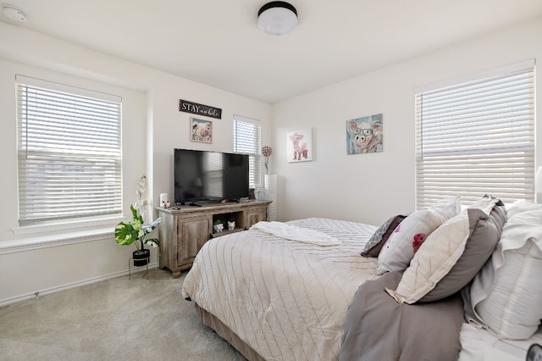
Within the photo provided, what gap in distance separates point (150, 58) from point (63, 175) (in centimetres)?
173

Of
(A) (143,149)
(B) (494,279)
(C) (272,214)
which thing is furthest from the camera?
(C) (272,214)

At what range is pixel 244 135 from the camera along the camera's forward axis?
4297 mm

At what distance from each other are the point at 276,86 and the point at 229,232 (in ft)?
7.72

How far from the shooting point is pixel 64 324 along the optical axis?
2.01 metres

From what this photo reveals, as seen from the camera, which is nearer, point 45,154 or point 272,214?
point 45,154

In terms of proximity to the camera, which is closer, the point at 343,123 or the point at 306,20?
the point at 306,20

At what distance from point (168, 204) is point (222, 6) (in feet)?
7.60

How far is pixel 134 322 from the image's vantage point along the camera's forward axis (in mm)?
2033

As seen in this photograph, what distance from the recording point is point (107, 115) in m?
3.15

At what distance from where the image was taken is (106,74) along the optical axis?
2.83 meters

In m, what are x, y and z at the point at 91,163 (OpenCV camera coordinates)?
(-2.27, -0.21, 3.03)

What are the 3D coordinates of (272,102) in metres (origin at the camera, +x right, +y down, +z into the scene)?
(0.02, -1.48, 4.54)

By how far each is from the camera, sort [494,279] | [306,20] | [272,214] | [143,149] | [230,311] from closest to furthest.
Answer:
[494,279], [230,311], [306,20], [143,149], [272,214]

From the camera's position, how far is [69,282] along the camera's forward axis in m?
2.66

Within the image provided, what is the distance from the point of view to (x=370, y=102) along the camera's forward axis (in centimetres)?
325

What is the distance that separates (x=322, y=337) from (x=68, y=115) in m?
3.51

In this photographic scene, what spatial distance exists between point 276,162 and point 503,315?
12.8 feet

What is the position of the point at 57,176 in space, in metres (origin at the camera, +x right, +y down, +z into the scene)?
(-2.49, -0.04, 2.79)

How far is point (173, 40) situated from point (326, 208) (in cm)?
297

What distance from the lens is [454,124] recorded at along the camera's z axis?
2.64m

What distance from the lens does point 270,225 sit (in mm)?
2217
